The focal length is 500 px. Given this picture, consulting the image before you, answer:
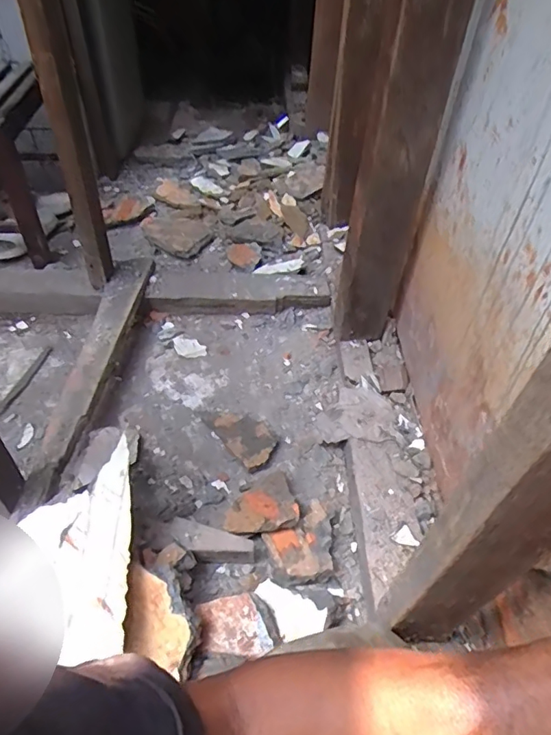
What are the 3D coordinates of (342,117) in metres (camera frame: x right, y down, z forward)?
(0.177, -0.660, 1.320)

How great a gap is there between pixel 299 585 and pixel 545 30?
2.947 feet

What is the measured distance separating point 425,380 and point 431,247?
0.275 meters

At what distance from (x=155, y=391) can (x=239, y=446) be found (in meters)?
0.291

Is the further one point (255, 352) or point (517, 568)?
point (255, 352)

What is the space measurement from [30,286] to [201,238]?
526 mm

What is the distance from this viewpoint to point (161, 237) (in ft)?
5.007

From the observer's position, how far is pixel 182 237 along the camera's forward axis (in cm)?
151.4

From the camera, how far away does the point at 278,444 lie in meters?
1.093

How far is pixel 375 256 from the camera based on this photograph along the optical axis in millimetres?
1073

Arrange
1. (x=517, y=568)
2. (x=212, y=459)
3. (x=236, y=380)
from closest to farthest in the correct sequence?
(x=517, y=568) → (x=212, y=459) → (x=236, y=380)

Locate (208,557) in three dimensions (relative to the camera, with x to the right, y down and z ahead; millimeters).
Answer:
(-120, 341, 895)

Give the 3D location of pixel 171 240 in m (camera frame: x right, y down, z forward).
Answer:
(-0.315, -0.385, 1.514)

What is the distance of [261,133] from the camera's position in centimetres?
216.7

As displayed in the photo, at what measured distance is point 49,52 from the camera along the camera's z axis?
0.989 metres

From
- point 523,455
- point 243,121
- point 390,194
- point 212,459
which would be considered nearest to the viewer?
point 523,455

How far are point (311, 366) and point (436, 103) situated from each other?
63.9 centimetres

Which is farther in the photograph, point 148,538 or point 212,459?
point 212,459

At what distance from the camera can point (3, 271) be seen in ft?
4.630

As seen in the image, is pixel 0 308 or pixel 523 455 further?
pixel 0 308

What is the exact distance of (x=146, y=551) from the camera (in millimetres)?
856

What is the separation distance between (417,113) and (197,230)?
90.3 cm

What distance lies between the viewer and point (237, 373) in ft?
4.105
